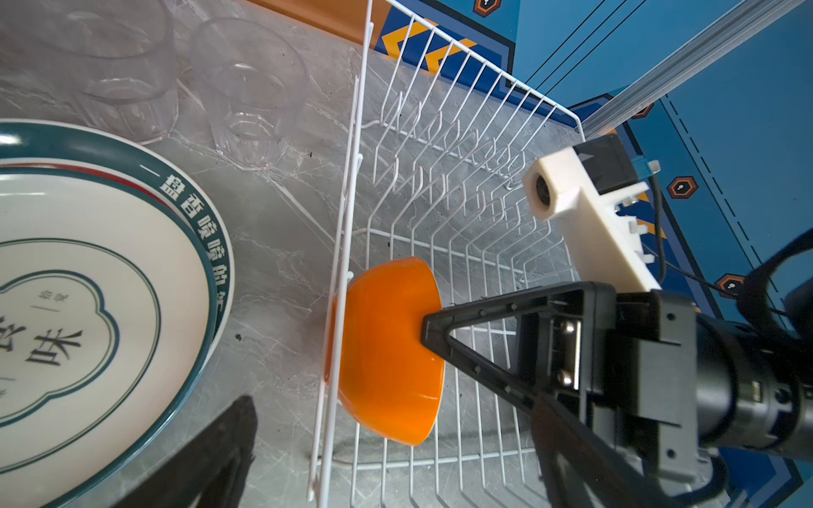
nearest to tool tip (the plate @ 108,311 vs the orange bowl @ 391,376):
the orange bowl
